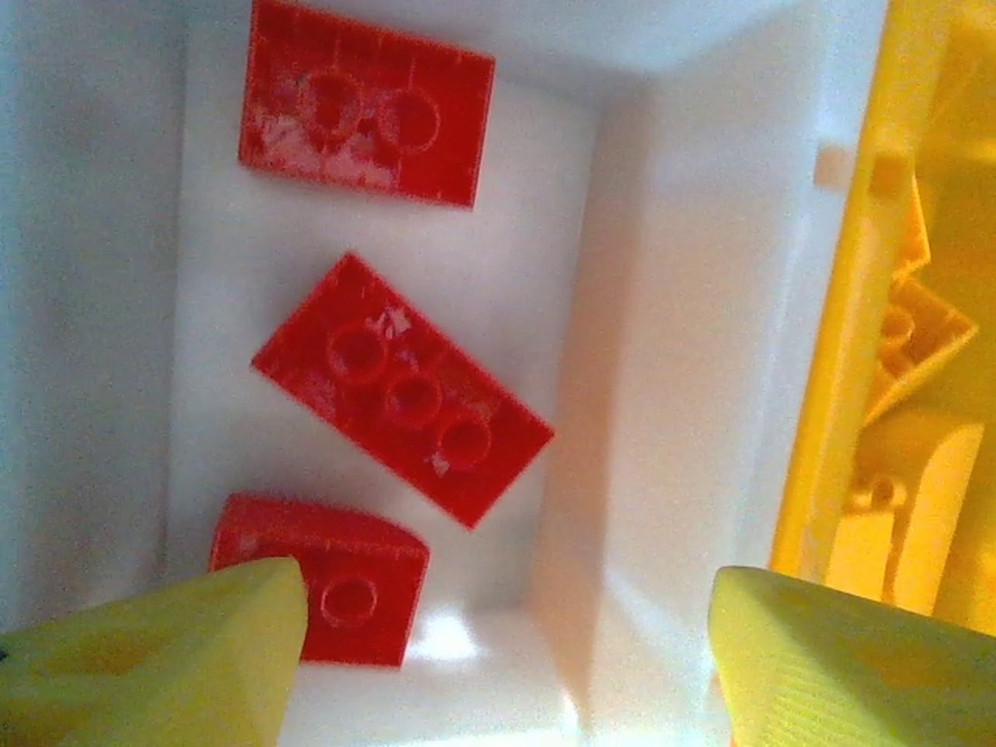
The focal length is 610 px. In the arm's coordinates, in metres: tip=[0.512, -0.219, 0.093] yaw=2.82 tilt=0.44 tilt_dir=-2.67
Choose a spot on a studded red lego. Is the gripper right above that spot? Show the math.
Studded red lego: pixel (354, 105)
Spot straight below the gripper: (440, 489)
Gap right in the picture ≈ -0.016 m
Gap up in the picture ≈ 0.083 m
Picture right, in the arm's axes = (cos(yaw), sin(yaw)) = (cos(2.82), sin(2.82)) = (-0.949, 0.316)
Picture up, in the arm's axes = (-sin(yaw), cos(yaw)) = (-0.316, -0.949)
Move = gap right × picture right + gap up × picture up = -0.016 × (-0.949, 0.316) + 0.083 × (-0.316, -0.949) = (-0.011, -0.084) m
Target = tip + move = (0.512, -0.219) + (-0.011, -0.084) = (0.501, -0.303) m
Distance to move = √((-0.011)² + (-0.084)²) = 0.085 m
Lined up (within 0.02 m)? 0.085 ≥ 0.02, so no
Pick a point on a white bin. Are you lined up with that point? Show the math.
White bin: pixel (634, 273)
Spot straight below the gripper: (440, 489)
Gap right in the picture ≈ 0.043 m
Gap up in the picture ≈ 0.049 m
Picture right, in the arm's axes = (cos(yaw), sin(yaw)) = (cos(2.82), sin(2.82)) = (-0.949, 0.316)
Picture up, in the arm's axes = (-sin(yaw), cos(yaw)) = (-0.316, -0.949)
Move = gap right × picture right + gap up × picture up = 0.043 × (-0.949, 0.316) + 0.049 × (-0.316, -0.949) = (-0.056, -0.033) m
Target = tip + move = (0.512, -0.219) + (-0.056, -0.033) = (0.456, -0.252) m
Distance to move = √((-0.056)² + (-0.033)²) = 0.065 m
Lined up (within 0.02 m)? 0.065 ≥ 0.02, so no
